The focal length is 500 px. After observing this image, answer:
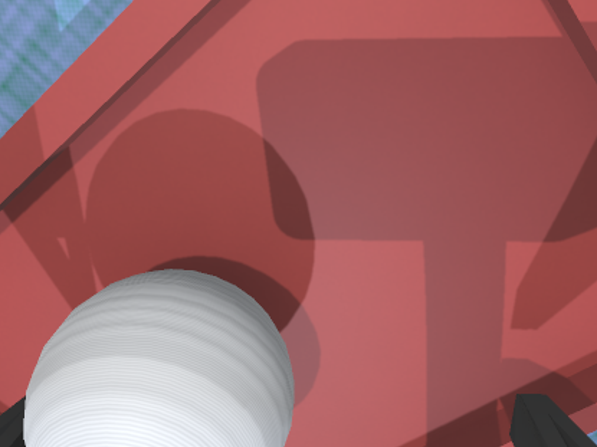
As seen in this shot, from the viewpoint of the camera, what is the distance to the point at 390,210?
9.1cm

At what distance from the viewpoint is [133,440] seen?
66mm

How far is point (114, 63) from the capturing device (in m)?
0.075

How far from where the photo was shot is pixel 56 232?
0.327ft

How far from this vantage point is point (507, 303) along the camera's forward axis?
98mm

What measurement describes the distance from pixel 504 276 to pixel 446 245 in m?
0.013

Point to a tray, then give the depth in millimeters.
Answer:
(358, 191), 90 millimeters

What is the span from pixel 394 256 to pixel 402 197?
12 mm

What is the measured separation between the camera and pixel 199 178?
0.092m

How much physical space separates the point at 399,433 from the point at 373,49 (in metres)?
0.087

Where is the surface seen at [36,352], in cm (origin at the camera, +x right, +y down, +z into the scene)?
(-5.8, 2.9, 11.5)

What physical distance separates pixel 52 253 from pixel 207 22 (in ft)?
0.185

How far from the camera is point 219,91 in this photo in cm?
8.4

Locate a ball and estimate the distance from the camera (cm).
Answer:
(161, 388), 6.8 cm

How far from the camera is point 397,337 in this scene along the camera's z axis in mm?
104

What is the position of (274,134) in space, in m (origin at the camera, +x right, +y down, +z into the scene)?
(-0.004, -0.015, 0.087)
